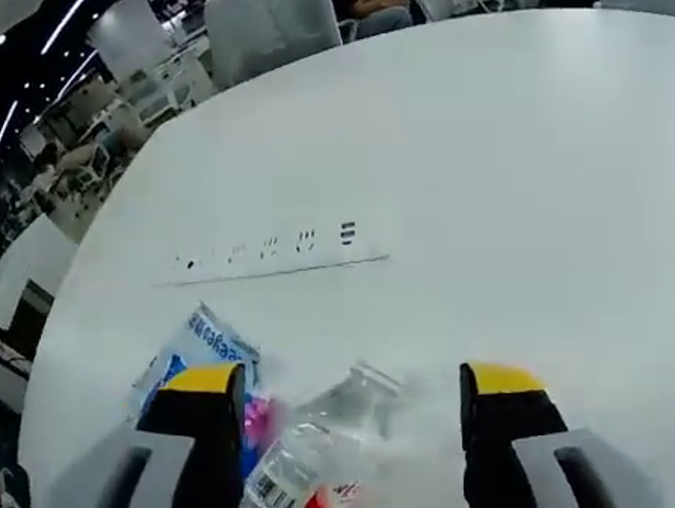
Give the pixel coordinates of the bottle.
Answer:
(304,489)

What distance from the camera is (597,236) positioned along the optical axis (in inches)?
7.95

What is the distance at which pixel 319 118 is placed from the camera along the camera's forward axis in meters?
0.478

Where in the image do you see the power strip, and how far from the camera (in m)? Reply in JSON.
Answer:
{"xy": [274, 251], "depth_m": 0.335}

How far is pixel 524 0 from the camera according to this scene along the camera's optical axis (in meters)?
1.334

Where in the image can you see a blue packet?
(195, 362)

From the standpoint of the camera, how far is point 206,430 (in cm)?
6.7

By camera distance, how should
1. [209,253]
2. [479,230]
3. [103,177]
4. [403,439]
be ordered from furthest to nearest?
[103,177] > [209,253] > [479,230] > [403,439]

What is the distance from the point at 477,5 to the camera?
1.307 m

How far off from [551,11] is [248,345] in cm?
94.1

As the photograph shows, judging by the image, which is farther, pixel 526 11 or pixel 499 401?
pixel 526 11

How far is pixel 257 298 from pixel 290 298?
0.038 m

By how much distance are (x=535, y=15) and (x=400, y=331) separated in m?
0.779

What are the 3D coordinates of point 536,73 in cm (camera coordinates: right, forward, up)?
(30.0, 35.3, 26.3)

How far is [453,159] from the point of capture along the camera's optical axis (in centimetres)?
31.5

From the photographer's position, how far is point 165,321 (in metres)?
0.339

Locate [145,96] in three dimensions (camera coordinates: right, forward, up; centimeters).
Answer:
(-175.4, 224.6, 137.7)

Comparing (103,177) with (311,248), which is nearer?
(311,248)

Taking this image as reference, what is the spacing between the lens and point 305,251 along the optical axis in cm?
31.8

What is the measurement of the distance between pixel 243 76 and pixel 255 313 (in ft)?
2.840
